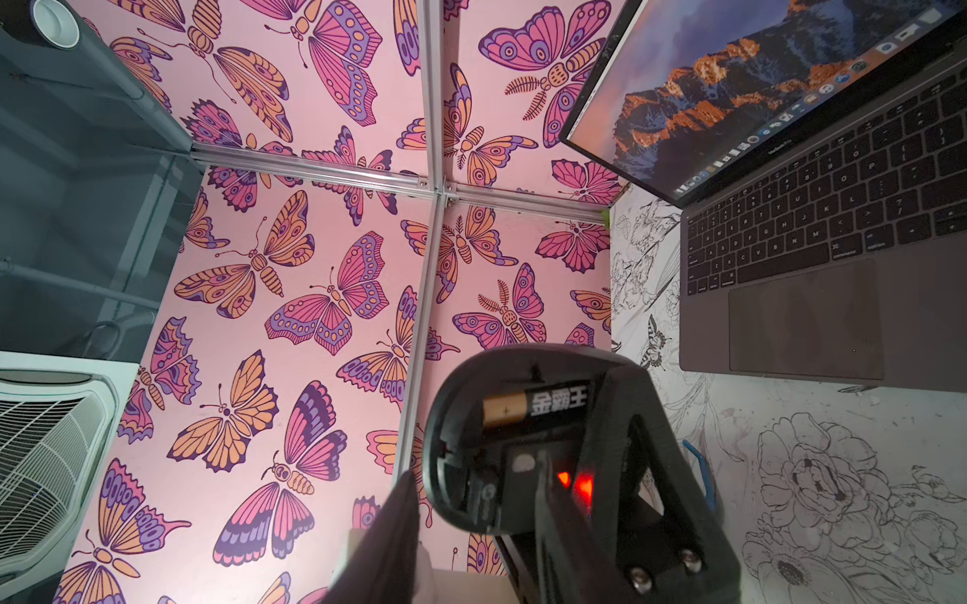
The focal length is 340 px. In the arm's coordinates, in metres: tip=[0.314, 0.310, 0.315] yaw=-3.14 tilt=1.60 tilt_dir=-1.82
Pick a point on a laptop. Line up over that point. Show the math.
Laptop: pixel (780, 114)
Going straight down, the gripper lands: right of the picture
Offset right in the picture: about 0.192 m (measured in the arm's xy plane; from this camera angle, the point appears left of the landing spot)
Offset up in the picture: about 0.260 m
Picture right, in the arm's axes = (cos(yaw), sin(yaw)) = (cos(-3.14), sin(-3.14)) = (-1.000, -0.002)
Picture up, in the arm's axes = (-sin(yaw), cos(yaw)) = (0.002, -1.000)
Move = offset right * picture right + offset up * picture up = 0.192 * (-1.000, -0.002) + 0.260 * (0.002, -1.000) = (-0.191, -0.260) m
Target = tip + move = (0.314, 0.310) + (-0.191, -0.260) = (0.123, 0.050) m
Length of the move = sqrt((-0.191)^2 + (-0.260)^2) = 0.323 m
Lined up already (within 0.02 m)? 0.323 >= 0.02, so no
